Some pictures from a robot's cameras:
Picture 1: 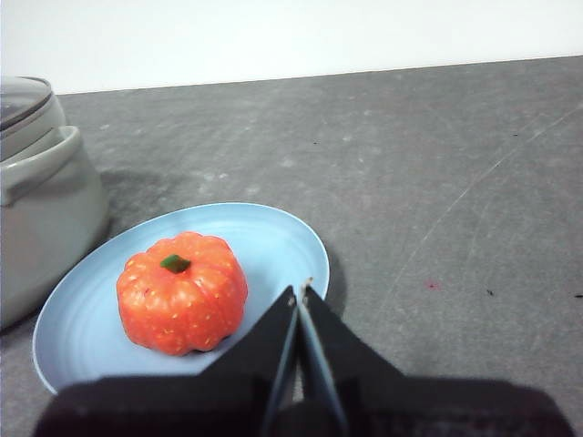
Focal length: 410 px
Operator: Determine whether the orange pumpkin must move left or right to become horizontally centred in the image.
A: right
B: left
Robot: A
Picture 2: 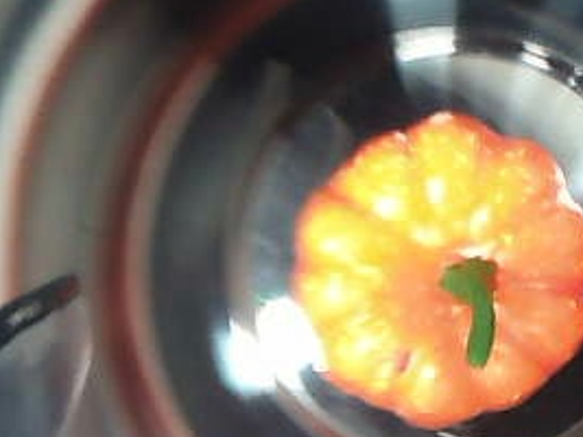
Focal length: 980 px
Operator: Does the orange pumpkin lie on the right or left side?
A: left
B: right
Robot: B
